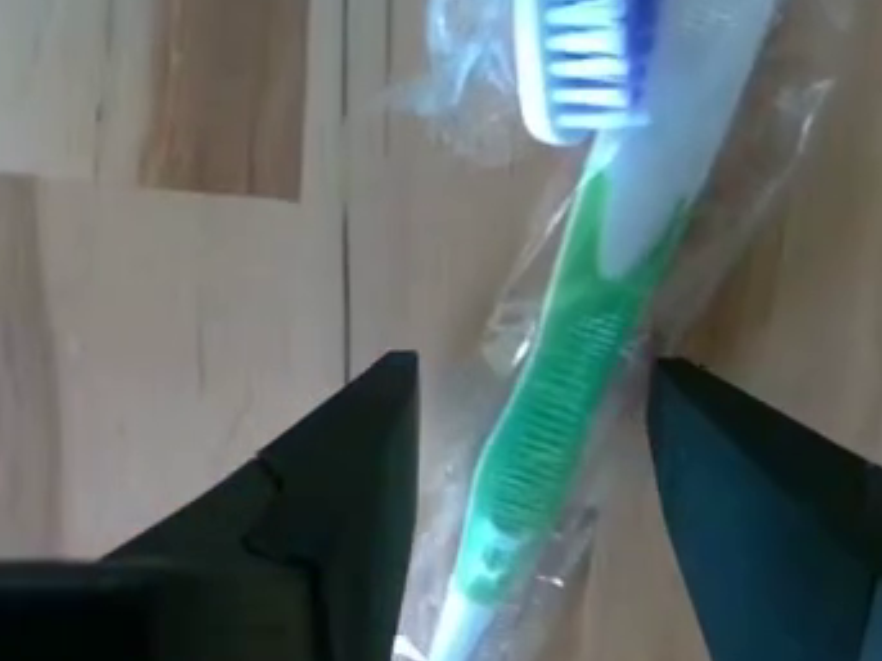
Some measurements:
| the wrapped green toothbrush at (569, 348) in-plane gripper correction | 0.2 inches to the right, 0.3 inches up |
